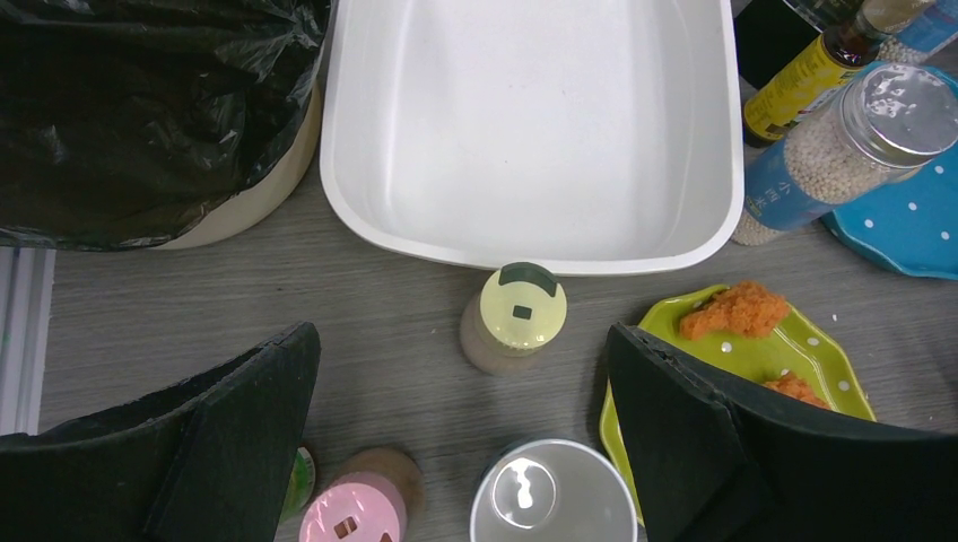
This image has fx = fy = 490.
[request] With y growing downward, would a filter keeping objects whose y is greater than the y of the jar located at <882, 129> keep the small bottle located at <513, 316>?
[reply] yes
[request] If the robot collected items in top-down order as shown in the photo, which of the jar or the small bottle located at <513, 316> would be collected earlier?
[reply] the jar
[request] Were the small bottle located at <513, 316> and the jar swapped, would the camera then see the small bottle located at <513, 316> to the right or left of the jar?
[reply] right
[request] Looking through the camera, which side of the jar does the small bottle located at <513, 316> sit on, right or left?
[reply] left
